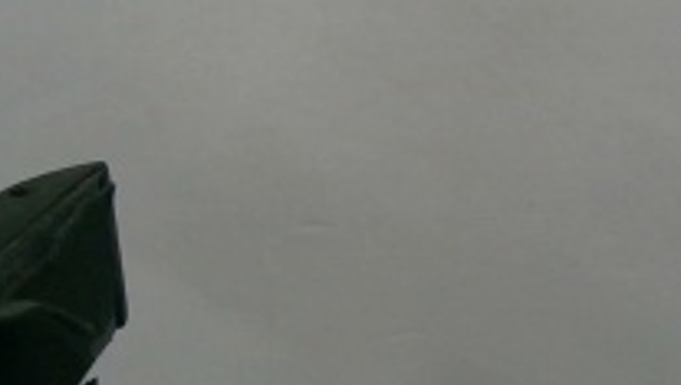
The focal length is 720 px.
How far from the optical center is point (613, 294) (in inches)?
6.62

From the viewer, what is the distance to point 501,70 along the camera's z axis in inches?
7.83

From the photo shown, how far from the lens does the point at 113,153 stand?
204 mm

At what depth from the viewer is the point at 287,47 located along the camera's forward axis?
0.695ft

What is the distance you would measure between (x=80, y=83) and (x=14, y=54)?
0.085ft

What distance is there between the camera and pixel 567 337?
0.544ft

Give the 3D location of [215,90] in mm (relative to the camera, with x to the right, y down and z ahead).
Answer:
(-35, -30, 209)

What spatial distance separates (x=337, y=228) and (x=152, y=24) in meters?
0.091

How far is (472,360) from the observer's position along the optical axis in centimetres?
16.7

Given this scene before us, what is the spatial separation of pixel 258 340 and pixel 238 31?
3.70 inches

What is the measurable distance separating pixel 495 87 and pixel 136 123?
0.102 metres

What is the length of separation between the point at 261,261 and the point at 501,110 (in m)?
0.076

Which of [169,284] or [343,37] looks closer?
[169,284]

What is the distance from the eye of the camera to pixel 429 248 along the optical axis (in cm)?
18.0

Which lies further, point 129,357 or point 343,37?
point 343,37

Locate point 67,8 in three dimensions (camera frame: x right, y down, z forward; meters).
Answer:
(-0.085, -0.058, 0.230)

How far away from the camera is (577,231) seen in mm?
176

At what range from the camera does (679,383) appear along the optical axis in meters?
0.158

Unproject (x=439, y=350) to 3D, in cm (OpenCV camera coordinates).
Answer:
(2.4, 3.7, 16.9)

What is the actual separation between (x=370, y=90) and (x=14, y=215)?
135mm
